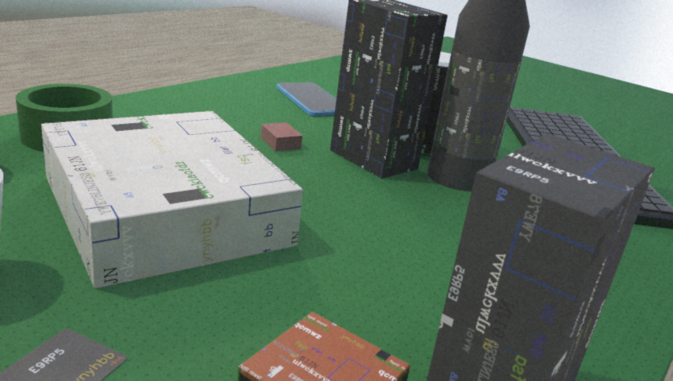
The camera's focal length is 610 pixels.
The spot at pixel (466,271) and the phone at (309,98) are 63.4 centimetres apart.
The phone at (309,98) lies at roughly 92.0 centimetres from the camera.
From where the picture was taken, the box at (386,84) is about 66.4 centimetres away.
